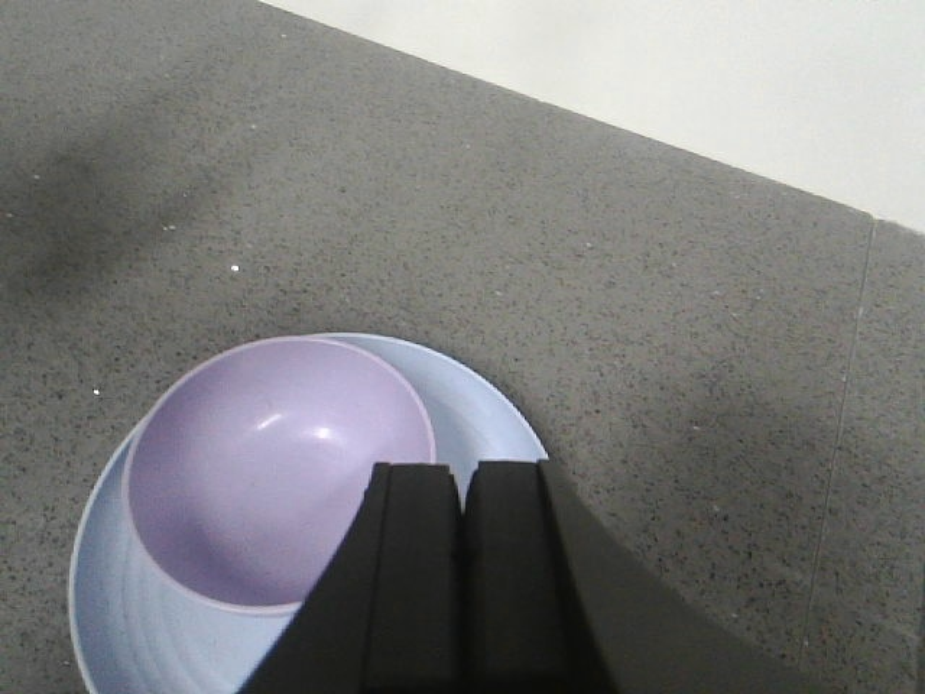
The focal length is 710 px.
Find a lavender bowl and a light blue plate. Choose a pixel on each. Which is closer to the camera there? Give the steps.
Lavender bowl: at (252, 459), depth ≈ 36.2 cm
Light blue plate: at (146, 639), depth ≈ 31.2 cm
Compare the depths: 31.2 < 36.2
Closer: light blue plate
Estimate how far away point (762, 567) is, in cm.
37.0
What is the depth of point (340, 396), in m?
0.368
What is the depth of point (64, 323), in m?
0.423
